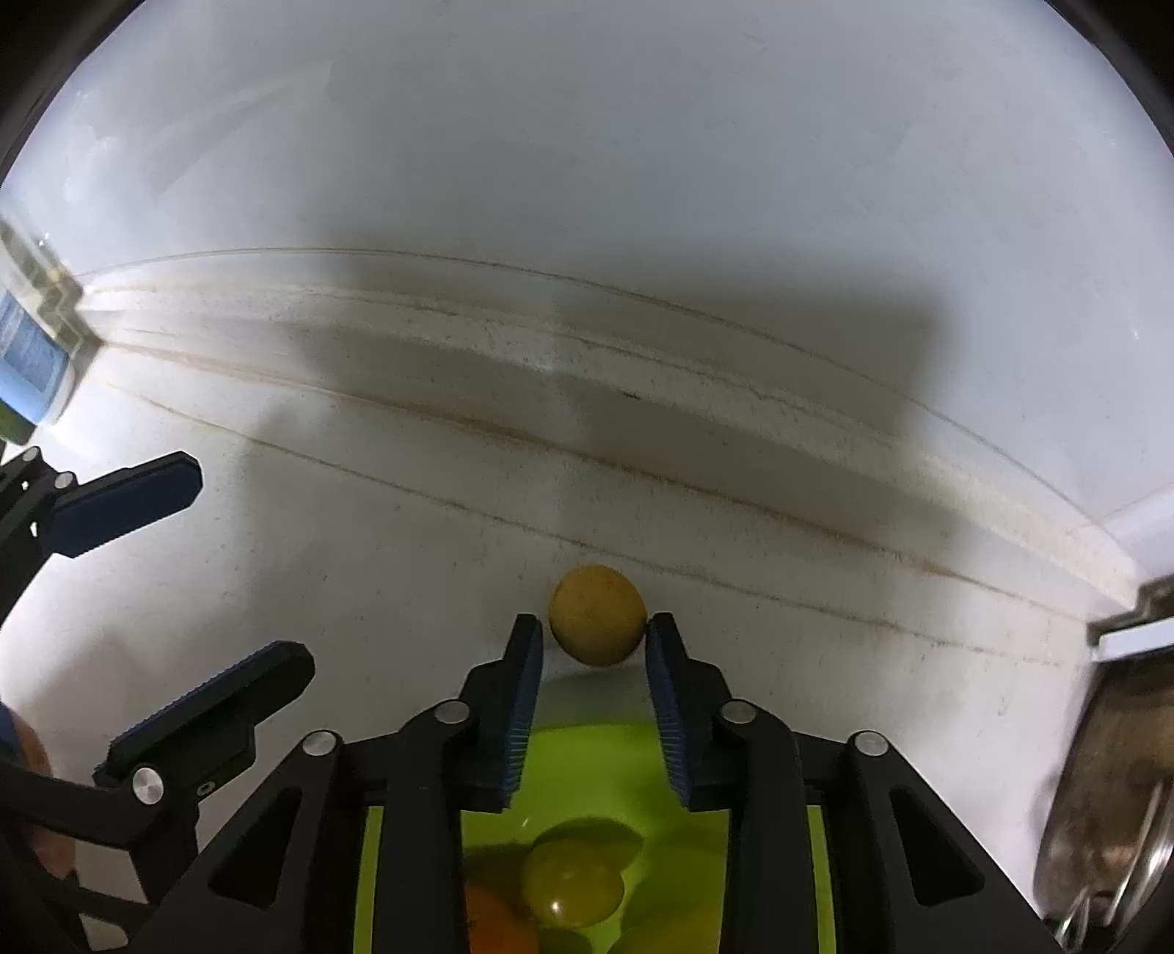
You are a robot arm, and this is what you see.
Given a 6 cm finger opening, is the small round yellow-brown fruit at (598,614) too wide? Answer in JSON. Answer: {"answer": false}
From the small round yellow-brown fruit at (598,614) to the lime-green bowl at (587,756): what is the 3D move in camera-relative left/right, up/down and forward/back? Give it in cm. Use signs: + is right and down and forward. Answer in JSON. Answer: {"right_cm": -0.3, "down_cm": 3.6, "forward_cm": -0.7}
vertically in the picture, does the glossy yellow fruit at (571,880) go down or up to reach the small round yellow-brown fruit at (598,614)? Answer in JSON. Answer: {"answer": "up"}
